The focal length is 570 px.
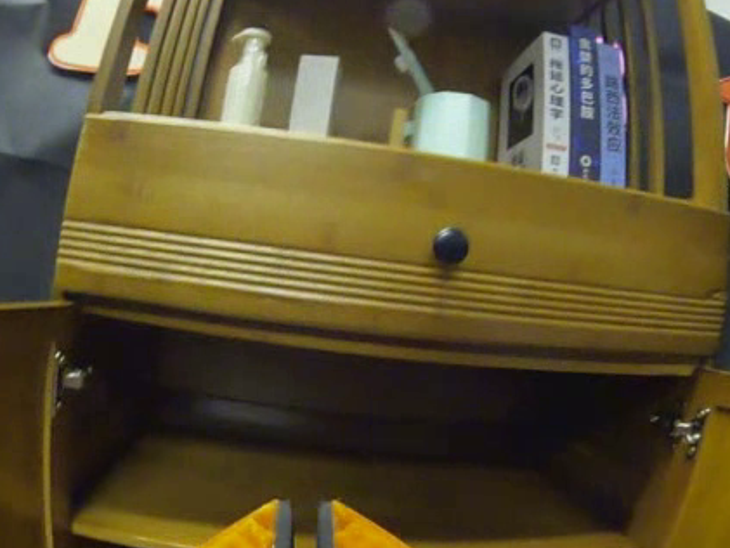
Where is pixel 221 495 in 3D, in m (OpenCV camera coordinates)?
(-0.137, 0.249, 0.494)

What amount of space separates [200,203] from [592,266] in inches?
10.91

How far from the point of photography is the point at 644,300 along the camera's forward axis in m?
0.38

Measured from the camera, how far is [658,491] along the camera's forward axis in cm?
42.1

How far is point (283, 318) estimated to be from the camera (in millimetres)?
353

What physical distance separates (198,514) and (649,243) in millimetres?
457

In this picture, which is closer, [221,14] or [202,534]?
[202,534]

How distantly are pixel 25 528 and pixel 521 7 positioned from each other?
2.871ft

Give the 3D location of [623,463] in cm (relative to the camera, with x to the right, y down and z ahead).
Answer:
(26.5, 21.9, 49.2)

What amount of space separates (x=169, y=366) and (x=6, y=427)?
40.0cm

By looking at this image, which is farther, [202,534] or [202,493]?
[202,493]

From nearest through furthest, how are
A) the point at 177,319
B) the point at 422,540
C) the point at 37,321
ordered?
the point at 37,321 < the point at 177,319 < the point at 422,540

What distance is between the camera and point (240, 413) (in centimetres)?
68.5

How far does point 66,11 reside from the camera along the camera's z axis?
67.4 cm

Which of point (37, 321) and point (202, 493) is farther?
point (202, 493)

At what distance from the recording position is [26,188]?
64.7 centimetres

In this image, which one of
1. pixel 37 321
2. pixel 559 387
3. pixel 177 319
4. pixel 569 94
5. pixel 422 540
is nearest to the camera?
pixel 37 321

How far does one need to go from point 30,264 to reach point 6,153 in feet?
0.60

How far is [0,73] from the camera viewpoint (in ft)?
2.07

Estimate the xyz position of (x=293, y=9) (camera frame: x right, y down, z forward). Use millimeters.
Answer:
(-96, -429, 706)

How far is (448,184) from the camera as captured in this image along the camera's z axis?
0.37m

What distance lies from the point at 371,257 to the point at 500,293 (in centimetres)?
9.2

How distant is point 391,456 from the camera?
2.245 ft
